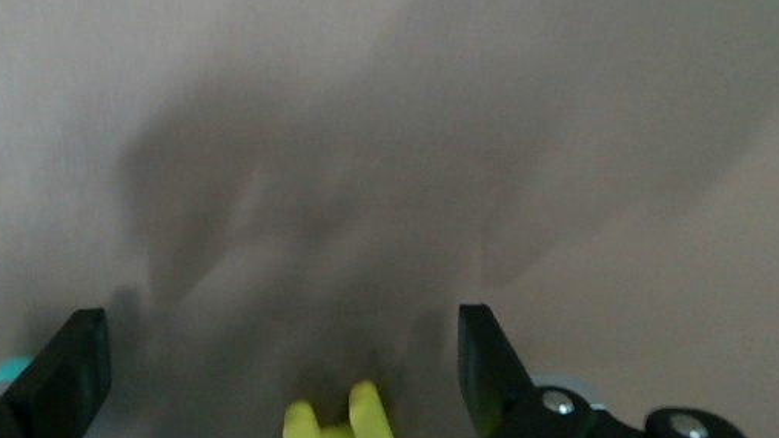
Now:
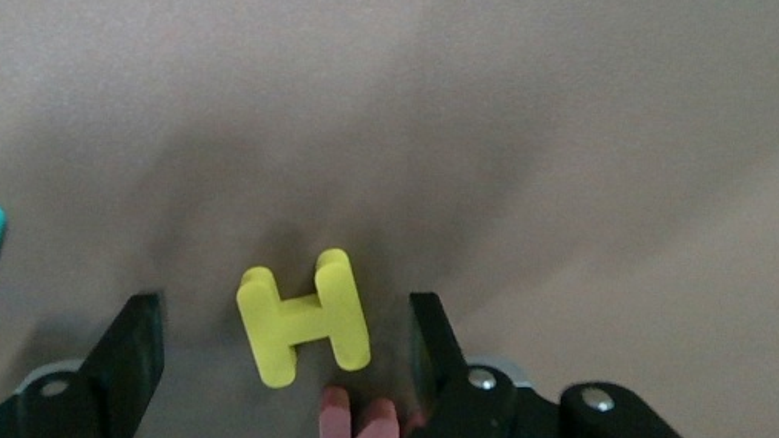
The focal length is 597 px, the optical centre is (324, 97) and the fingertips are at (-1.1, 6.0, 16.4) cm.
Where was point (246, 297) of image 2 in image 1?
[291, 436]
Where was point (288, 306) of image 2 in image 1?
out of view
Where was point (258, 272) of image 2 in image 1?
[301, 412]
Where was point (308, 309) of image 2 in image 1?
out of view
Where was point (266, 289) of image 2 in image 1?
[308, 428]
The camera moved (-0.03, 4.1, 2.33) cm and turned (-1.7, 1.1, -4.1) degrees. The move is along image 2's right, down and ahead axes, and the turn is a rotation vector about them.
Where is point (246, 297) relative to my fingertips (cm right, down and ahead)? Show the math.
Same point in image 1: (291, 436)
Lens distortion: small
Without the rotation = (291, 436) rotated by (1.7, -1.1, 4.1) degrees = (257, 410)
Shift in y = 410 - 297 = 113 px
Pixels from centre = 410 - 97 = 313 px
Depth = (focal length · move down - pixels from centre · move ahead) / shift = (597 · 4.1 - 313 · 2.33) / 113 = (2447.7 - 729.29) / 113 = 1718.41 / 113 = 15.2 cm
Right of the camera = (x - centre x) · depth / focal length = (246 - 324) · 15.2 / 597 = -2.0 cm
Down from the camera = (y - centre y) · depth / focal length = (297 - 97) · 15.2 / 597 = 5.1 cm
Offset = (right, down, depth) - fingertips = (-2.0, 5.1, 15.2) - (-1.1, 6.0, 16.4) = (-0.9, -0.9, -1.2) cm
Between the fingers? maybe
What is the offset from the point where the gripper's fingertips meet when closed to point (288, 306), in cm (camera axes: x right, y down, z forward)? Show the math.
Same point in image 1: out of view, so can't triangulate
Depth by eye ≈ 15.2 cm
Right of the camera = (x - centre x) · depth / focal length = (288 - 324) · 15.2 / 597 = -0.9 cm
Down from the camera = (y - centre y) · depth / focal length = (306 - 97) · 15.2 / 597 = 5.3 cm
Offset = (right, down, depth) - fingertips = (-0.9, 5.3, 15.2) - (-1.1, 6.0, 16.4) = (0.2, -0.7, -1.2) cm
Between the fingers? yes
